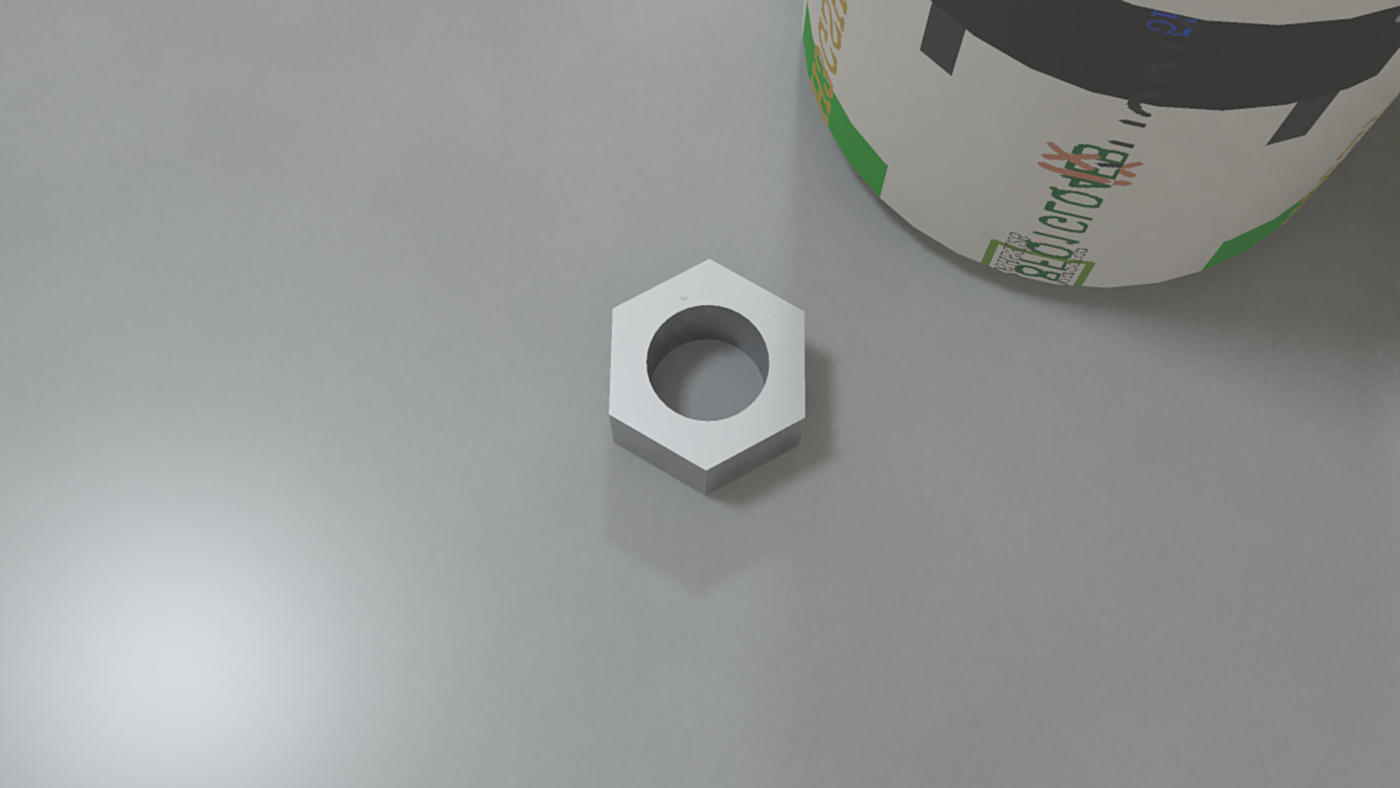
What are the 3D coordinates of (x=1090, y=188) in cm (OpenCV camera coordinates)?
(4.8, -2.5, 19.7)

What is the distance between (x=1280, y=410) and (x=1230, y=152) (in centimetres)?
5.4

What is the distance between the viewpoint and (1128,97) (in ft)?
0.577

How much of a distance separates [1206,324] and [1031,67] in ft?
0.226

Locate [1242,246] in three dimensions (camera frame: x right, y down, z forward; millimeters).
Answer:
(75, -20, 224)

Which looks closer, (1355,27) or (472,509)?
(1355,27)

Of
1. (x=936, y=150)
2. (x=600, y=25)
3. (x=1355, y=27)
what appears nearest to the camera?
(x=1355, y=27)

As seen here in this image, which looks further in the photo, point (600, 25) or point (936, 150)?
point (600, 25)

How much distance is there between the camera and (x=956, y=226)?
8.67 inches

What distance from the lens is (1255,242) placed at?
0.225 metres

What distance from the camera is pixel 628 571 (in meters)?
0.219

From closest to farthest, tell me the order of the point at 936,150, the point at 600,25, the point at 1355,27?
1. the point at 1355,27
2. the point at 936,150
3. the point at 600,25

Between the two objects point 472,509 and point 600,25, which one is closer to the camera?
point 472,509

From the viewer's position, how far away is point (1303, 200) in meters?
0.221

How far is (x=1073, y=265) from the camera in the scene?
21.9cm

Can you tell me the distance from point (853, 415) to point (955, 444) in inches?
0.58

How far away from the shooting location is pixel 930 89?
0.640 feet

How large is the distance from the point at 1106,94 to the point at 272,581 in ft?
0.409

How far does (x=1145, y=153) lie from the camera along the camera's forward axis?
187mm

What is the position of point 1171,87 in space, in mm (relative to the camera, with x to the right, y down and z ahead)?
(50, -33, 172)

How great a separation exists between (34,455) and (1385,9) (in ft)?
0.585

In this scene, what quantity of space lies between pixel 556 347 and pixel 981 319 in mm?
61

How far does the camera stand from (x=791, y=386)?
213mm
